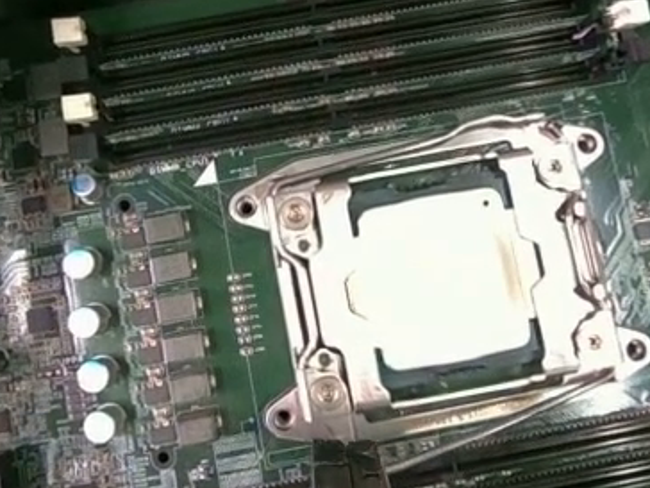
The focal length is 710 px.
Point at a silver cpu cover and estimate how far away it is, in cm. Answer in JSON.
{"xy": [438, 258], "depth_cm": 18.0}
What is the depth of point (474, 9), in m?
0.20
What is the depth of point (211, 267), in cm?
18.7
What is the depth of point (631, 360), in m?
0.18
